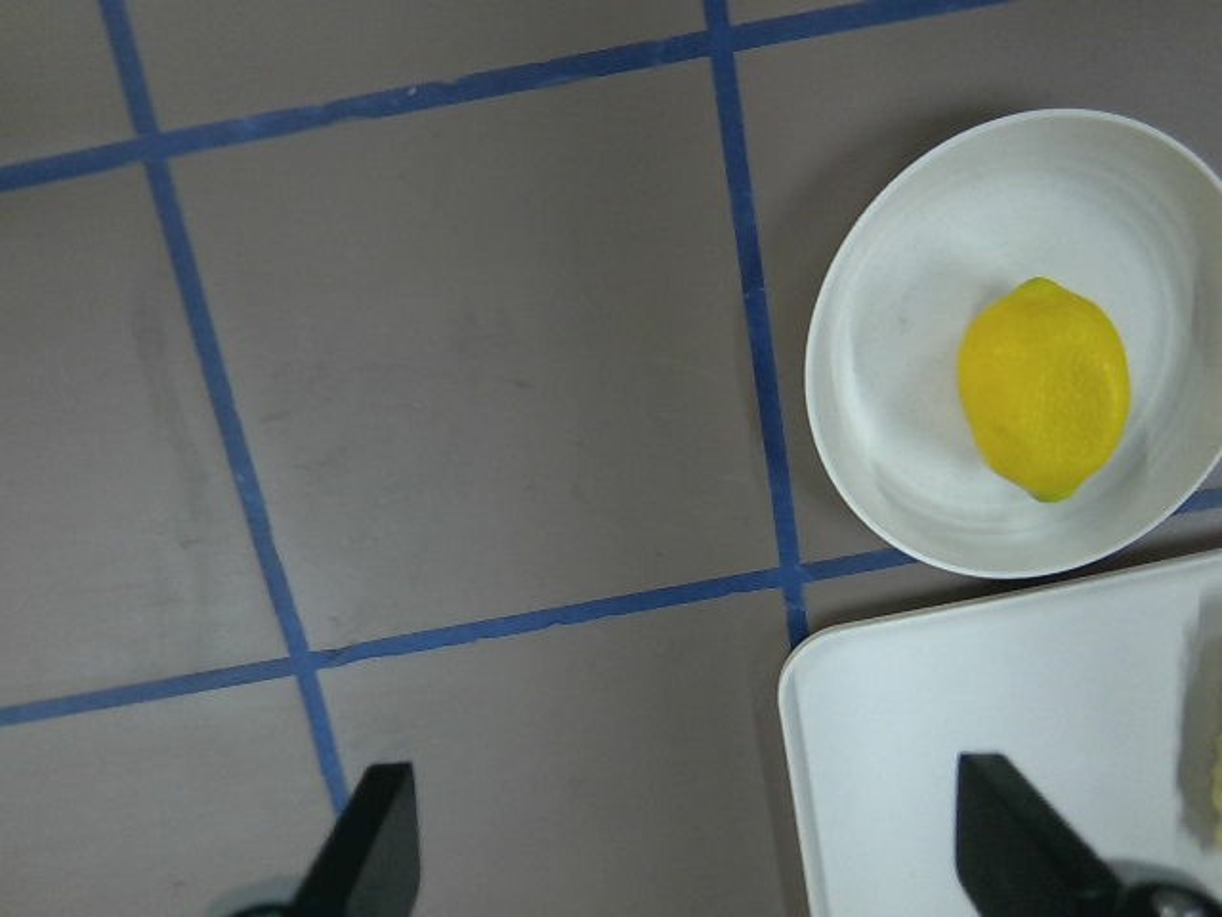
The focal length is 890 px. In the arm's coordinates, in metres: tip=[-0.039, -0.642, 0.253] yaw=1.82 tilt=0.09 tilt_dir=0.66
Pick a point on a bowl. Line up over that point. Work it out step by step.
Bowl: at (1093, 201)
Going straight down, the gripper lands at: (620, 475)
Offset right in the picture ≈ 0.206 m
Offset up in the picture ≈ 0.116 m
Picture right, in the arm's axes = (cos(yaw), sin(yaw)) = (cos(1.82), sin(1.82)) = (-0.247, 0.969)
Picture up, in the arm's axes = (-sin(yaw), cos(yaw)) = (-0.969, -0.247)
Move = offset right × picture right + offset up × picture up = 0.206 × (-0.247, 0.969) + 0.116 × (-0.969, -0.247) = (-0.163, 0.171) m
Goal = tip + move = (-0.039, -0.642) + (-0.163, 0.171) = (-0.202, -0.471) m
Length of the move = √((-0.163)² + 0.171²) = 0.236 m
Lined up already (within 0.02 m)? 0.236 ≥ 0.02, so no
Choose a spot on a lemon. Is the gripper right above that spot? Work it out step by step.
Lemon: at (1041, 354)
Going straight down, the gripper lands at: (620, 475)
Offset right in the picture ≈ 0.163 m
Offset up in the picture ≈ 0.056 m
Picture right, in the arm's axes = (cos(yaw), sin(yaw)) = (cos(1.82), sin(1.82)) = (-0.247, 0.969)
Picture up, in the arm's axes = (-sin(yaw), cos(yaw)) = (-0.969, -0.247)
Move = offset right × picture right + offset up × picture up = 0.163 × (-0.247, 0.969) + 0.056 × (-0.969, -0.247) = (-0.095, 0.144) m
Goal = tip + move = (-0.039, -0.642) + (-0.095, 0.144) = (-0.134, -0.498) m
Length of the move = √((-0.095)² + 0.144²) = 0.173 m
Lined up (within 0.02 m)? 0.173 ≥ 0.02, so no
